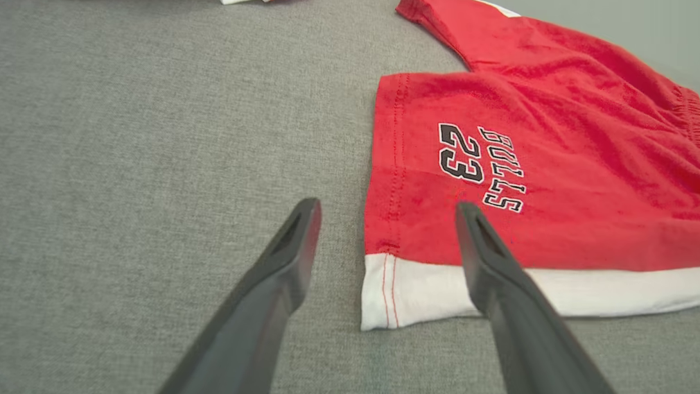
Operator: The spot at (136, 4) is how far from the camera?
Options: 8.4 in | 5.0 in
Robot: 8.4 in
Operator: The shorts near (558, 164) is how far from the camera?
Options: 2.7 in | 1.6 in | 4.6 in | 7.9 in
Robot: 7.9 in
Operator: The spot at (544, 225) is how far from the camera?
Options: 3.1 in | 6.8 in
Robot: 6.8 in
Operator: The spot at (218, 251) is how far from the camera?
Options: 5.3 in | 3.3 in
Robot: 5.3 in
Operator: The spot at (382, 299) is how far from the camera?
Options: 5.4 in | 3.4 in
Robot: 5.4 in
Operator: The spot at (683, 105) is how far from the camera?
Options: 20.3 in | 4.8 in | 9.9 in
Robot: 9.9 in
